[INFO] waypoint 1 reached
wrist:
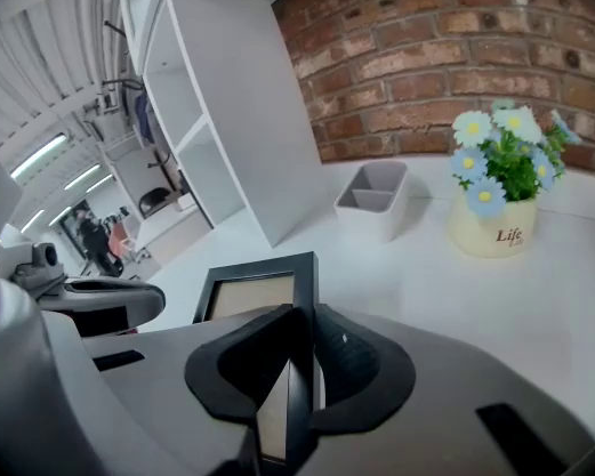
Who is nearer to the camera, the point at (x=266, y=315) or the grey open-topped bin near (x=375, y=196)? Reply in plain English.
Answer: In the comparison between the point at (x=266, y=315) and the grey open-topped bin near (x=375, y=196), the closer to the camera is the point at (x=266, y=315).
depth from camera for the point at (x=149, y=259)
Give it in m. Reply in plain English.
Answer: The distance between the camera and the point at (x=149, y=259) comes out to 2.524 meters.
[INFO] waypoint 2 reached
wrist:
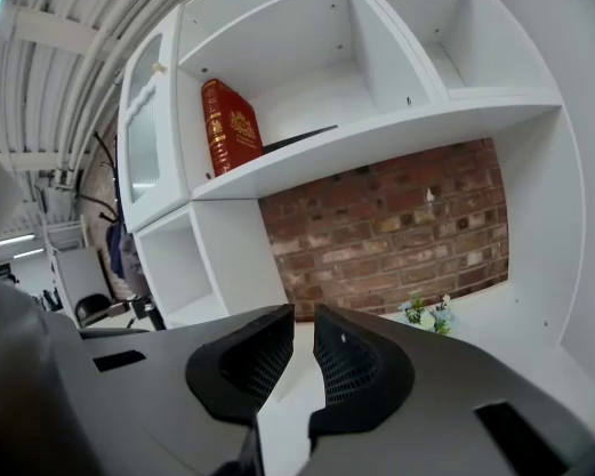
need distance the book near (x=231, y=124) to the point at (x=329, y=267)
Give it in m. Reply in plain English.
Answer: distance from the book near (x=231, y=124) to the point at (x=329, y=267) is roughly 0.482 meters
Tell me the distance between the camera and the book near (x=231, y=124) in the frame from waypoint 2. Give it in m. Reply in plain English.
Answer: The distance between the camera and the book near (x=231, y=124) in the frame from waypoint 2 comes out to 0.330 meters.
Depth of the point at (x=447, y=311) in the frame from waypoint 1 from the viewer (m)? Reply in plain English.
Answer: The point at (x=447, y=311) in the frame from waypoint 1 is at a depth of 0.135 meters.
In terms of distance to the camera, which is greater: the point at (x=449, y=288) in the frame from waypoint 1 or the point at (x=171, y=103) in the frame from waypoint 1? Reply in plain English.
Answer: In terms of distance to the camera, between the point at (x=449, y=288) in the frame from waypoint 1 and the point at (x=171, y=103) in the frame from waypoint 1 the larger belongs to the point at (x=171, y=103) in the frame from waypoint 1.
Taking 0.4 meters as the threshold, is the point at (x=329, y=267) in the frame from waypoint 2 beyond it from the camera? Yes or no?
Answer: yes
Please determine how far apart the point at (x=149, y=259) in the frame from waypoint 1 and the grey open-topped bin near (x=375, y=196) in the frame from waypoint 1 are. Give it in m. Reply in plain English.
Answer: The actual distance between the point at (x=149, y=259) in the frame from waypoint 1 and the grey open-topped bin near (x=375, y=196) in the frame from waypoint 1 is close to 3.597 meters.
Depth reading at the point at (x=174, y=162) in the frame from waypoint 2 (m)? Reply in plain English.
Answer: The distance between the lens and the point at (x=174, y=162) in the frame from waypoint 2 is 0.245 meters.
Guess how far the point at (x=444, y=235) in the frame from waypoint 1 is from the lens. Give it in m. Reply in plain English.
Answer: From the lens, the point at (x=444, y=235) in the frame from waypoint 1 is about 0.202 meters away.
